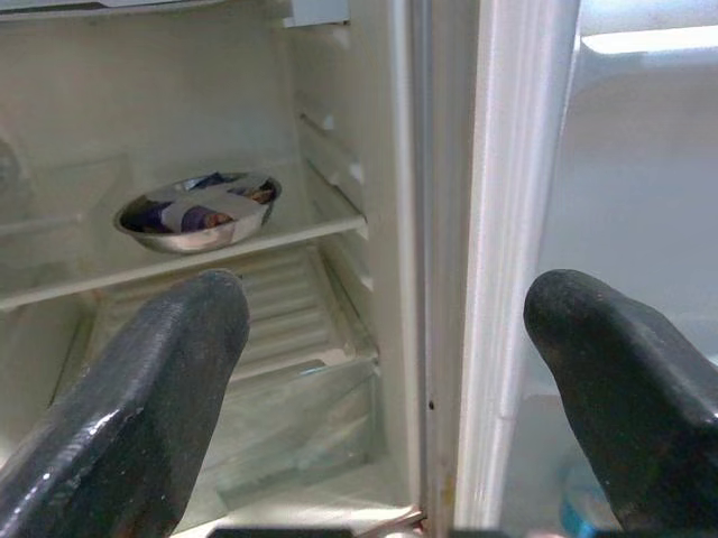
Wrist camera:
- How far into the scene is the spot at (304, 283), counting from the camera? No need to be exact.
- Approximately 64 centimeters.
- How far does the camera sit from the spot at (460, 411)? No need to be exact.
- I'd estimate 37 centimeters.
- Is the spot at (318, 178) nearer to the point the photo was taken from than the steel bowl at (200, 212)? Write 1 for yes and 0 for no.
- 0
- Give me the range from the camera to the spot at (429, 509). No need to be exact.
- Close to 56 centimeters.
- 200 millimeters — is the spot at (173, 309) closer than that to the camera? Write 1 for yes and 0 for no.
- 1
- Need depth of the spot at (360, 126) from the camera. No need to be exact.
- I'd say 41 centimeters.
